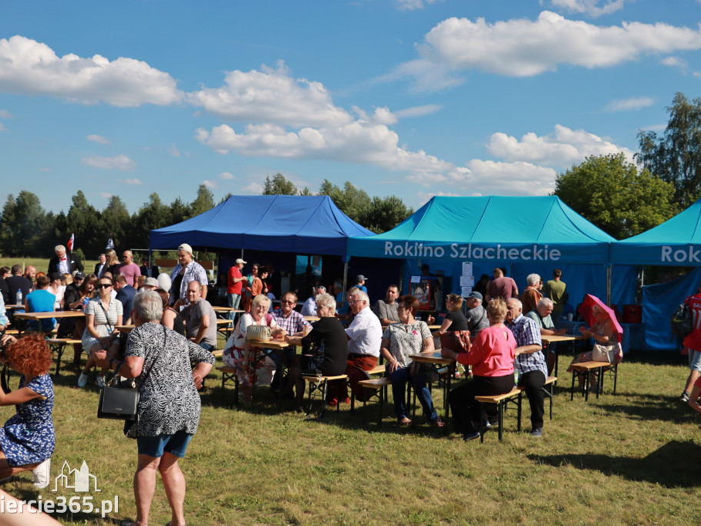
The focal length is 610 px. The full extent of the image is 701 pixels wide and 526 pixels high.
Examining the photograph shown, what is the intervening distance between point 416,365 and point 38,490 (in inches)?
137

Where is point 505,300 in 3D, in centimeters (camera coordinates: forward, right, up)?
(602, 153, -37)

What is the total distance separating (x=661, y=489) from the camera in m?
4.40

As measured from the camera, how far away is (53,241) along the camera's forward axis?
206 ft

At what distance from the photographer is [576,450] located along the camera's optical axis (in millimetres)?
5320

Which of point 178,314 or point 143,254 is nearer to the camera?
point 178,314

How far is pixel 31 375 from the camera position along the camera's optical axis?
355 centimetres

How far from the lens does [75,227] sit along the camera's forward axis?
58377mm

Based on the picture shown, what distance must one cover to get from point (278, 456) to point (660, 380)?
615 cm

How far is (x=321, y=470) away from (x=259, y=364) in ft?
7.46

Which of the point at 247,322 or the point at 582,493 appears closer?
the point at 582,493

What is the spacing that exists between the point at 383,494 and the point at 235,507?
101 centimetres

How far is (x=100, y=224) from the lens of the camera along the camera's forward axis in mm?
55598

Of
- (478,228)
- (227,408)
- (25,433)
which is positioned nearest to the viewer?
(25,433)

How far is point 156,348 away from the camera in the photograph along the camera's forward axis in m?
3.17

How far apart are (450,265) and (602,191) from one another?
27593 millimetres

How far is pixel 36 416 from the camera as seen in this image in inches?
142

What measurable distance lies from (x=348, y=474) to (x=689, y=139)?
122 ft

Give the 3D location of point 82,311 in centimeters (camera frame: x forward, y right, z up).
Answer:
(834, -369, -67)

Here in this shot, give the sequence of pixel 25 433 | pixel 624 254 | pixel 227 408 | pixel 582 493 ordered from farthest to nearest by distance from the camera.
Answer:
pixel 624 254 > pixel 227 408 > pixel 582 493 > pixel 25 433

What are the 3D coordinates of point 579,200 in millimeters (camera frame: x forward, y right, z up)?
(40364, 15121, 4148)

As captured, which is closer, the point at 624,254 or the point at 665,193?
the point at 624,254

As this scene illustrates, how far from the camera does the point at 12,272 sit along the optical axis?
397 inches
